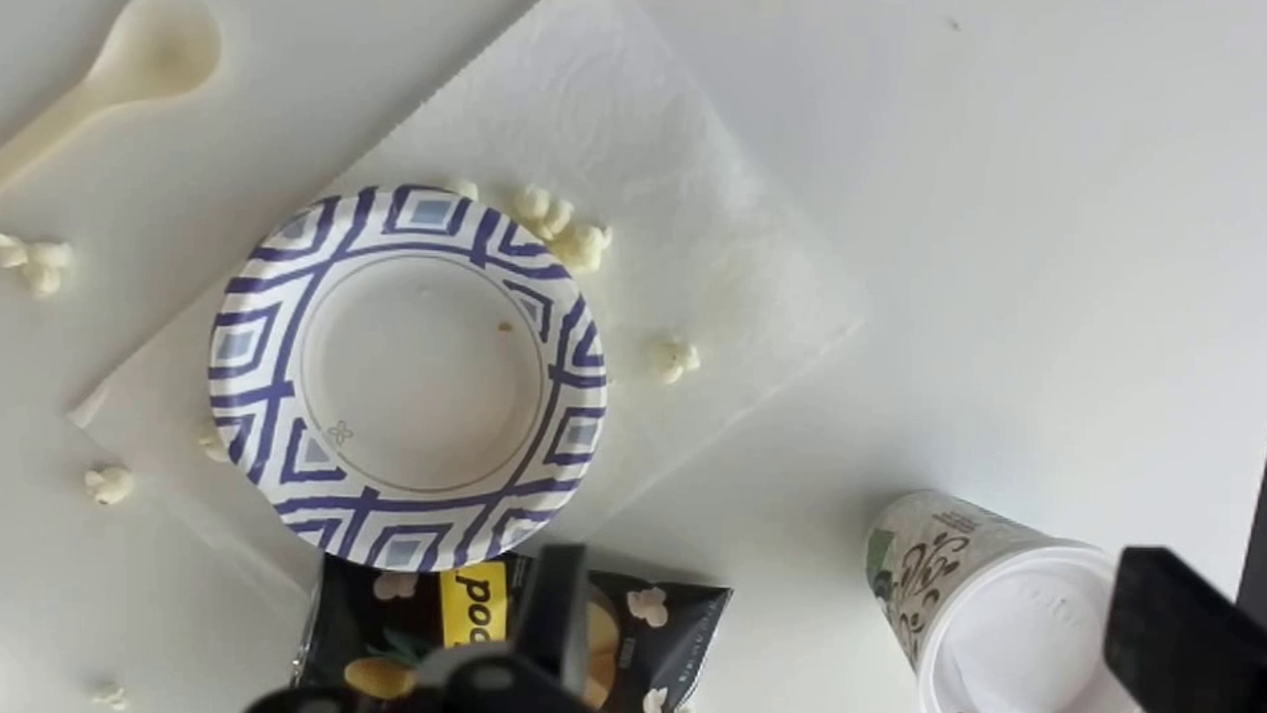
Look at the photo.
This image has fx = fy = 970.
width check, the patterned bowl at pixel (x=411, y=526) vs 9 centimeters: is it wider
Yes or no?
yes
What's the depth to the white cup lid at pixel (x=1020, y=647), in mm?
358 millimeters
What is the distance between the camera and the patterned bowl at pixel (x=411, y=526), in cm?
40.3 centimeters
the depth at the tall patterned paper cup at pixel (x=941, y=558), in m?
0.372 meters
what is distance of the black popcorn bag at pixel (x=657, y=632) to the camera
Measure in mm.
421 millimeters
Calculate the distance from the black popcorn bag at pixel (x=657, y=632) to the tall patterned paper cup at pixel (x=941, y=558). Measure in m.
0.124 meters
